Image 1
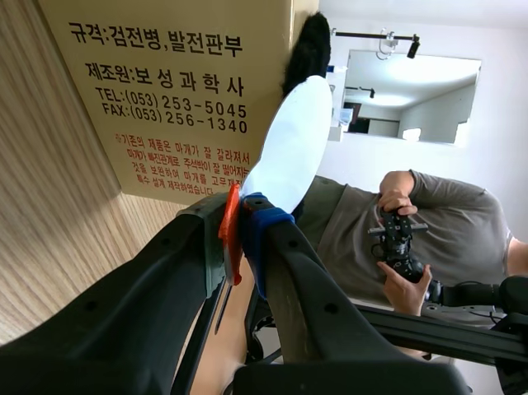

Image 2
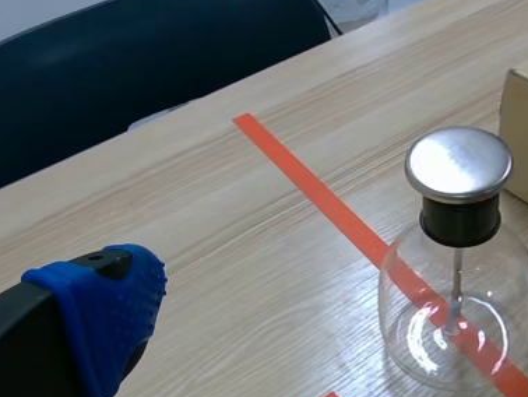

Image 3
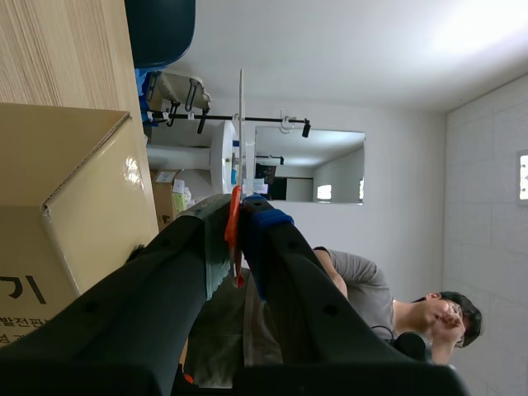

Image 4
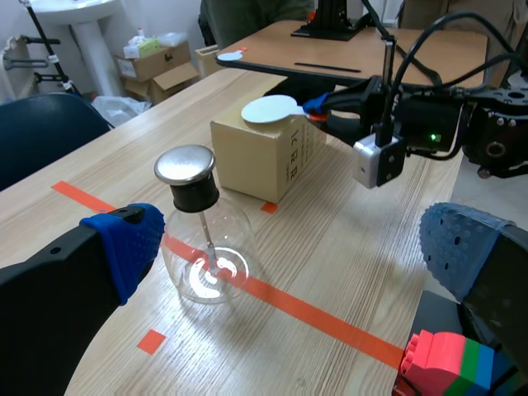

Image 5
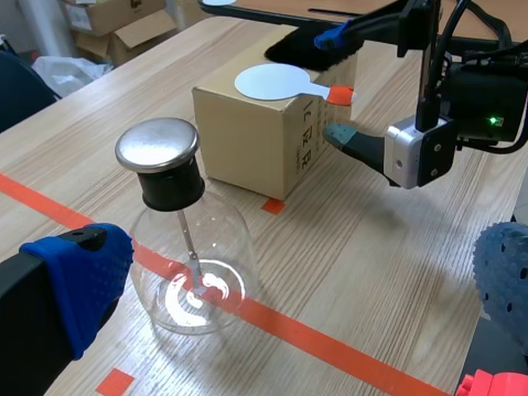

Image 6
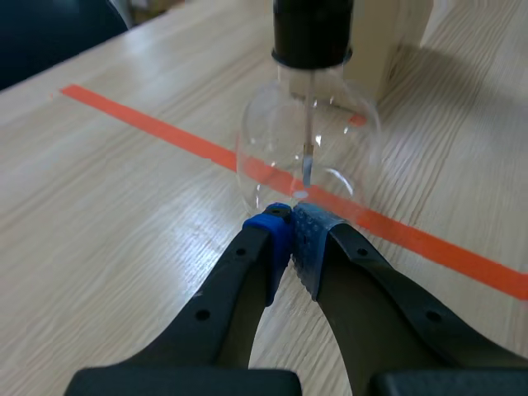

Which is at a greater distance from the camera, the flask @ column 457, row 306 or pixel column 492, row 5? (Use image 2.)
Pixel column 492, row 5
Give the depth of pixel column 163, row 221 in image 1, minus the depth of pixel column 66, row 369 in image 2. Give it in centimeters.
18.2 cm
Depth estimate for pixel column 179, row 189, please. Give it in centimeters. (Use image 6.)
25.6 cm
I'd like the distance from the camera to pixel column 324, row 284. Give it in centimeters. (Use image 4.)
34.1 cm
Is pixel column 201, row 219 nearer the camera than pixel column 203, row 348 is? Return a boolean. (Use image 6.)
False
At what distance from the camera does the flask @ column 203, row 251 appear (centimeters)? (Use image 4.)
29.2 cm
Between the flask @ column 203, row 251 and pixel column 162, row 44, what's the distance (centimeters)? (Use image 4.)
229.4 cm
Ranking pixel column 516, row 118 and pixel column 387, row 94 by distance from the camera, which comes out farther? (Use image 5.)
Pixel column 387, row 94
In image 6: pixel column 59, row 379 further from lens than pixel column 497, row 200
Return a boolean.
False
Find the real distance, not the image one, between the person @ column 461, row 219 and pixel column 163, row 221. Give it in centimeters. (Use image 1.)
93.4 cm
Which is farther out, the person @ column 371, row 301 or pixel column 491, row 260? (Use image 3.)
Pixel column 491, row 260
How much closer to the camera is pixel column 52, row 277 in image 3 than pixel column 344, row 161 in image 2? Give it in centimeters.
33.8 cm
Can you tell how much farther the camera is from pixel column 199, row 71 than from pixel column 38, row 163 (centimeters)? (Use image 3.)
190.9 cm
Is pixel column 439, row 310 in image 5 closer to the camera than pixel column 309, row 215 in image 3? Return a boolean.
True
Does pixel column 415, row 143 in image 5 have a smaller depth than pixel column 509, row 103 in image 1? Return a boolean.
True
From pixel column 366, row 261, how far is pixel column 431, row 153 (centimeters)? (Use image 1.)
164.0 cm
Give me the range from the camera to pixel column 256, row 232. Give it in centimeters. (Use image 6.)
11.1 cm
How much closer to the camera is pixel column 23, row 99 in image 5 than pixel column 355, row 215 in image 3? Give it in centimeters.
186.9 cm
